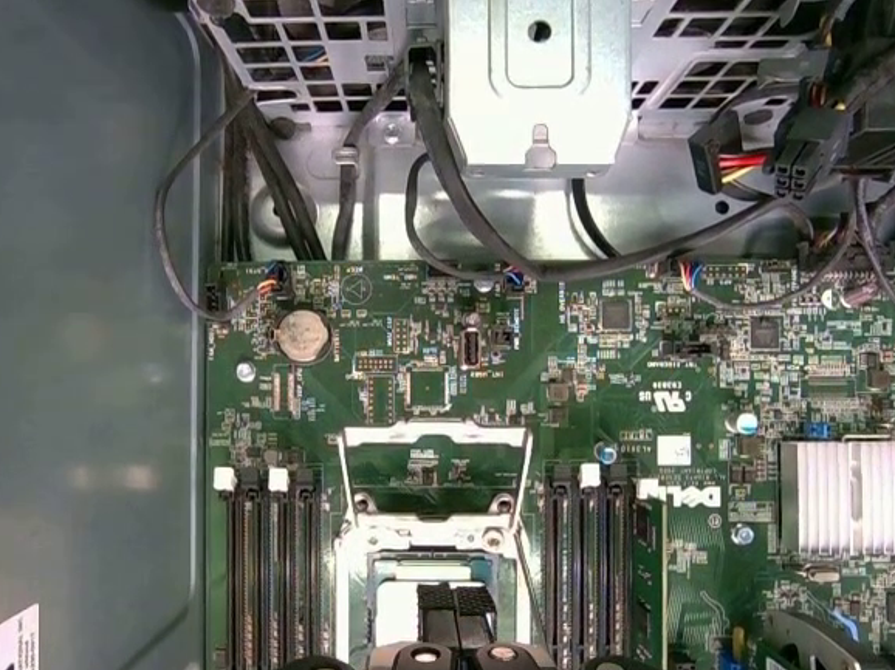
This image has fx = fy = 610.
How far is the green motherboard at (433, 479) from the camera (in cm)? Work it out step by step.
Actual size ≈ 22.0 cm
Endpoints: (209, 476), (781, 486)
Size in the image = √((781 - 209)² + (486 - 476)²) = 572 px
Depth = focal length × actual size / size in the image = 610 × 22.0 / 572 = 23.5 cm
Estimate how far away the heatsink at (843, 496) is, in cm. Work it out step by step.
Actual size ≈ 4.2 cm
Endpoints: (843, 441), (843, 554)
Size in the image = 554 - 441 = 113 px
Depth = focal length × actual size / size in the image = 610 × 4.2 / 113 = 22.7 cm
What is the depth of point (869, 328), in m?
0.237
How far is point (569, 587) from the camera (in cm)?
23.7
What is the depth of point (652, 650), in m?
0.215
